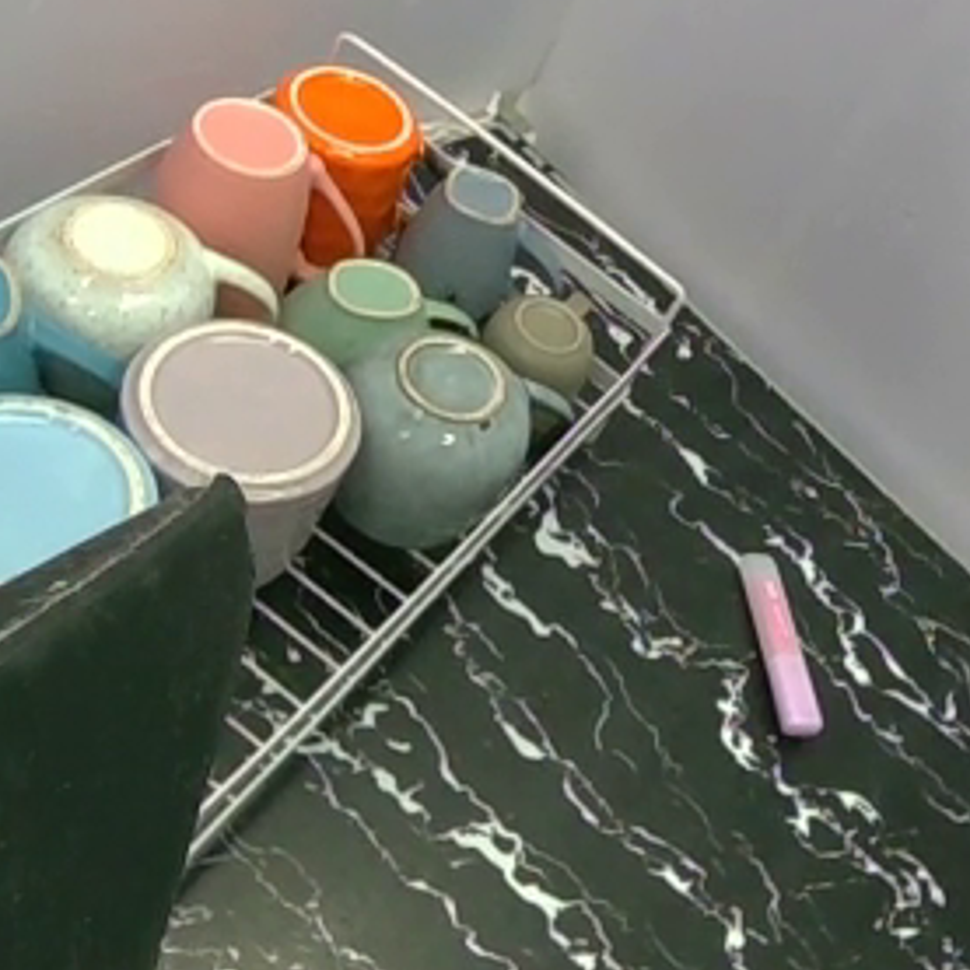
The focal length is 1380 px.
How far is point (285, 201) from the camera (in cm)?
69.1
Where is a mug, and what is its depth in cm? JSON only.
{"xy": [460, 243], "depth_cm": 75.1}
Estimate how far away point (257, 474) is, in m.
0.575
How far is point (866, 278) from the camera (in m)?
0.941
